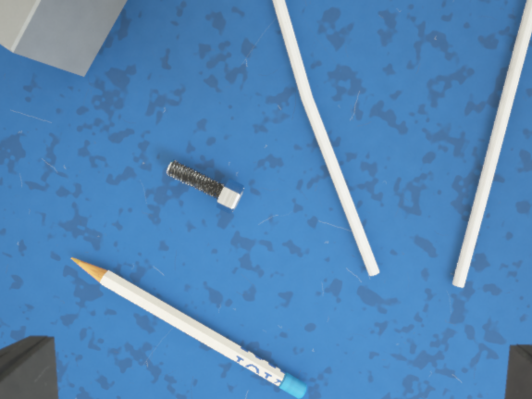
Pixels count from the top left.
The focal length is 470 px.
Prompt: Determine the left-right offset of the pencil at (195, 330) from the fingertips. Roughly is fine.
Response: left by 40 millimeters

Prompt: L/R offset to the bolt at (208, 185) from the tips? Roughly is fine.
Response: left by 32 millimeters

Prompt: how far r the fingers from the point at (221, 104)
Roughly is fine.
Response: 139 millimeters

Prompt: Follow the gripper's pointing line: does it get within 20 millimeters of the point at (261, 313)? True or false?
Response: false

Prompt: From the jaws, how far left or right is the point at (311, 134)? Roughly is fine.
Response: right by 13 millimeters

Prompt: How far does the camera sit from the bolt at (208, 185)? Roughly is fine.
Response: 206 millimeters

